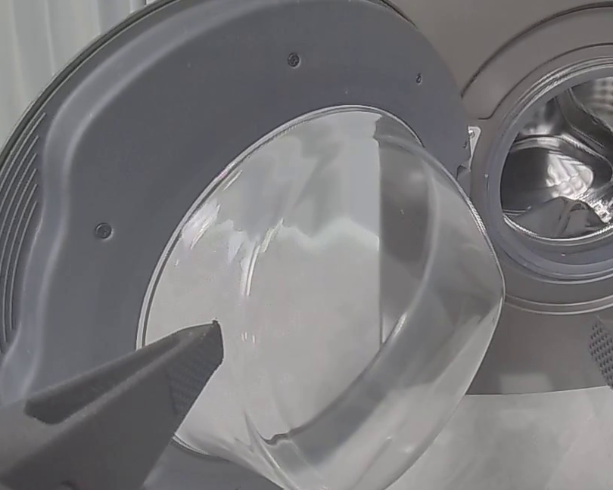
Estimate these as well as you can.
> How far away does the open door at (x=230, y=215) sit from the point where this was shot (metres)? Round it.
0.22 m
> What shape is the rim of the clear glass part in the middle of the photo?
Round
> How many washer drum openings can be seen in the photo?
There is one drum opening in view.
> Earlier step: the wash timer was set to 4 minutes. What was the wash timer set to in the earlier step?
4 minutes
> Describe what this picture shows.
A grey gripper finger reaches in front of the open grey door of a front-loading washing machine, with its clear glass bowl in the middle and the metal drum visible at the right.
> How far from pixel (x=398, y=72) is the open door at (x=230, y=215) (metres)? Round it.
0.16 m
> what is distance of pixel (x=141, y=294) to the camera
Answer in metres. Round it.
0.21 m
